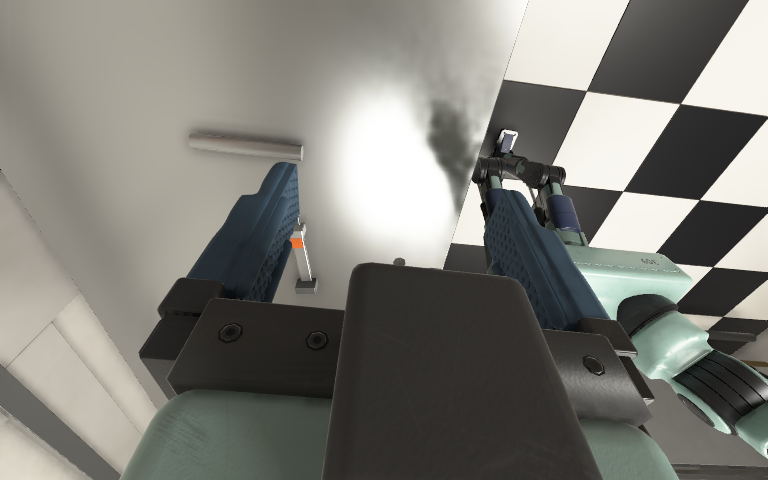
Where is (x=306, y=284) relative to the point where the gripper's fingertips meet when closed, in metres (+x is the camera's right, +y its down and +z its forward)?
(-0.143, 0.097, 0.413)

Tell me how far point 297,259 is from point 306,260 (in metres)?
0.01

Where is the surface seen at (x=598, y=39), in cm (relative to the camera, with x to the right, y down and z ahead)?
(76.6, -71.6, 115.2)

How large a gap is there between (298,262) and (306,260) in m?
0.01

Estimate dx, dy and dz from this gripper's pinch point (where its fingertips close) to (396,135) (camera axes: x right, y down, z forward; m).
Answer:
(0.010, -0.119, 0.269)

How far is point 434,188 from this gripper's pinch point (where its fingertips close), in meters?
0.33

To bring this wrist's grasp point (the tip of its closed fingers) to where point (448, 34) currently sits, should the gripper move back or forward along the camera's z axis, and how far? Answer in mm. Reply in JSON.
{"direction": "forward", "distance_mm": 200}

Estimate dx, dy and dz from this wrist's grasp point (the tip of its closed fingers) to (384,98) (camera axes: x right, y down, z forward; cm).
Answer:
(-0.6, -15.6, 24.1)

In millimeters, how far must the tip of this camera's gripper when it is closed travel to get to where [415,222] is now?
358

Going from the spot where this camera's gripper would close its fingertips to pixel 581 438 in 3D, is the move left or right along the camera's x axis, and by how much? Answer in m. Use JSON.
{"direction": "right", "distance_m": 0.017}

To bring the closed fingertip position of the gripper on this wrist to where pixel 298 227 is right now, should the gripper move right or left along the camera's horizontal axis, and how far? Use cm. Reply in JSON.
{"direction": "left", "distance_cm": 13.8}

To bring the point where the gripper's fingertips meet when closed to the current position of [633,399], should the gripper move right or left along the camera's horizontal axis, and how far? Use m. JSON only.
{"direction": "right", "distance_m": 0.045}

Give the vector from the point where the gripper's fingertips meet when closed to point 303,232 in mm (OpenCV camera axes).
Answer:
(-131, 7, 341)

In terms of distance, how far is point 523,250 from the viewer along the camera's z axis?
120 mm

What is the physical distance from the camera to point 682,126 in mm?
1347

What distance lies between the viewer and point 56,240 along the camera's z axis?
52.6cm

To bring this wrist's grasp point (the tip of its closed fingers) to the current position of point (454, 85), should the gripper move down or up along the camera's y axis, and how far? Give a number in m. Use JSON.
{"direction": "up", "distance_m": 0.168}

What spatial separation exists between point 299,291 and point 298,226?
0.433 feet

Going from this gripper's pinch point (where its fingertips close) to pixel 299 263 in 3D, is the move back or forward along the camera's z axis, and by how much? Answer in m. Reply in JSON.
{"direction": "forward", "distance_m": 0.395}

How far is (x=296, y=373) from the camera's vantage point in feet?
0.20
